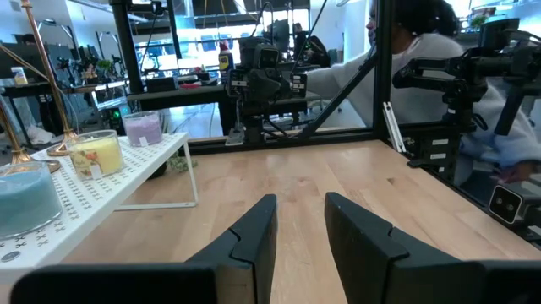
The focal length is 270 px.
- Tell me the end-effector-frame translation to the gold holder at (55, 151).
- left 32.8 cm, down 7.5 cm, forward 27.5 cm
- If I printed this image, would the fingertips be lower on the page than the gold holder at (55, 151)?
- yes
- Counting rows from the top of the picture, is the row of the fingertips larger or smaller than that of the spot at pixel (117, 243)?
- smaller
